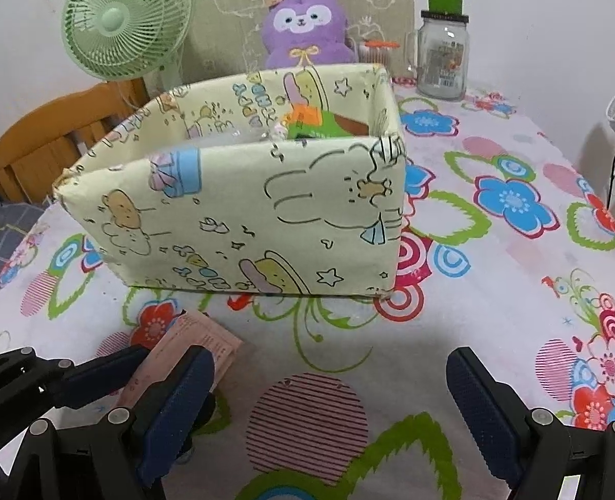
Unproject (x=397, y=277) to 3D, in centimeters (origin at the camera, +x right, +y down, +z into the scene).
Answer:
(5.4, 1.7, 18.6)

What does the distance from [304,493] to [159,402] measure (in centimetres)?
8.2

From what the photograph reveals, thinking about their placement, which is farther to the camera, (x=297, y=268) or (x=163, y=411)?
(x=297, y=268)

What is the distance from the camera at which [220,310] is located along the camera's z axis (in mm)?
186

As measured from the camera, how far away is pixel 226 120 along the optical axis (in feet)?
0.814

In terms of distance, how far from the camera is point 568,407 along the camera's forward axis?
10.6 centimetres

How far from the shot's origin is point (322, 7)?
38.9 centimetres

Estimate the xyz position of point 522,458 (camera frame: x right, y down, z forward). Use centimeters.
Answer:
(5.2, 5.1, 5.1)

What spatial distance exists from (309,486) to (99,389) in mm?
105

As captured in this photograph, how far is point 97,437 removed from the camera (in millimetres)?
57

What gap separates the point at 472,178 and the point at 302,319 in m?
0.198

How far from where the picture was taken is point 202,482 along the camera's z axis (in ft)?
0.375

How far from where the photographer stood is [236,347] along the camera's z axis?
13.9cm

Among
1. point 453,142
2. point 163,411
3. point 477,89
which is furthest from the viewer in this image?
point 477,89

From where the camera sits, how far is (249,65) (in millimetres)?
532

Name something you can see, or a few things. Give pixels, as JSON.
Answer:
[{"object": "wooden chair", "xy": [55, 143]}, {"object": "packet", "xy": [201, 341]}]

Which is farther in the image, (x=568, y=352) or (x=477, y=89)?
(x=477, y=89)

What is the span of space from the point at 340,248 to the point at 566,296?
0.511ft
